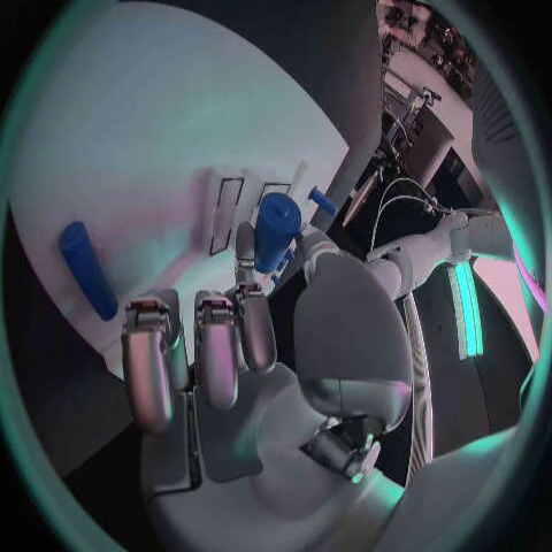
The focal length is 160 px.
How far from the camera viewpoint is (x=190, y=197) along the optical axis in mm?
86

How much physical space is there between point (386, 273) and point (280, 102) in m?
0.327

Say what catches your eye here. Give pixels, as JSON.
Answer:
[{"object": "board", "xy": [138, 128]}, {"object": "blue peg", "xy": [86, 268]}]

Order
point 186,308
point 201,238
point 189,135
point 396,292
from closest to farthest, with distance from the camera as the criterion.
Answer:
point 189,135 → point 201,238 → point 186,308 → point 396,292

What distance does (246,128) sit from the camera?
84 millimetres

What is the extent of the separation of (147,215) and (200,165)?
3.9 centimetres

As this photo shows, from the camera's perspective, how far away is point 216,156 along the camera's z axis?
83 millimetres

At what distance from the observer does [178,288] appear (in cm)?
12.7

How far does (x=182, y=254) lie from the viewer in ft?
0.358

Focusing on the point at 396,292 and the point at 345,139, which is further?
the point at 396,292

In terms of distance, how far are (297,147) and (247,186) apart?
7.7 centimetres

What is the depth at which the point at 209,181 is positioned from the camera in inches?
3.57

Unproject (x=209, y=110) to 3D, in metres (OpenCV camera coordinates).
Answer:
(-0.033, -0.070, 0.060)

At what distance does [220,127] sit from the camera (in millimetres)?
71

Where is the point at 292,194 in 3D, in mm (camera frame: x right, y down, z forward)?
(27, -83, 187)

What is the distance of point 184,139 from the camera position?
2.40 inches

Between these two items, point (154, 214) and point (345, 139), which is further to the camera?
point (345, 139)
